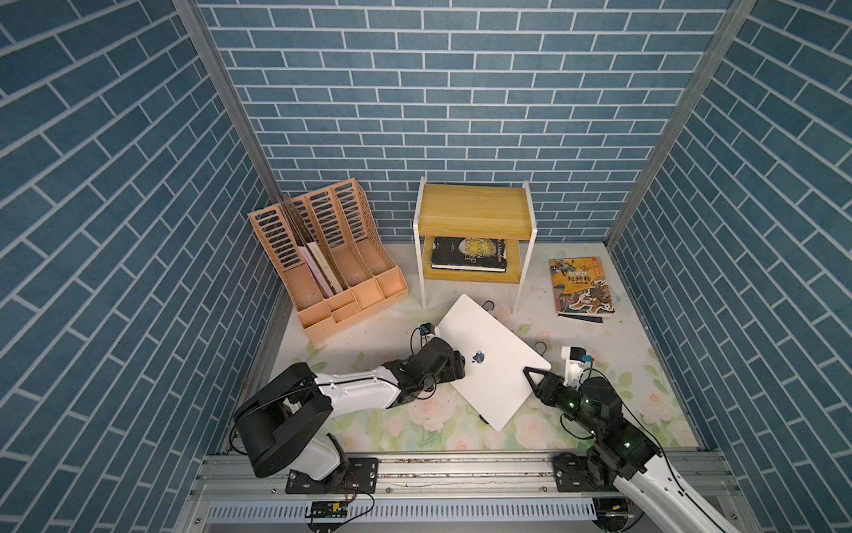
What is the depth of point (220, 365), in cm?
82.8
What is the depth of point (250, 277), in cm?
96.5
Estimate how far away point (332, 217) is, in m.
1.075
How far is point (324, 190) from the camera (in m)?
1.005
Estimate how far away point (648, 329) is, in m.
1.057
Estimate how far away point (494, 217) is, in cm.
83.5
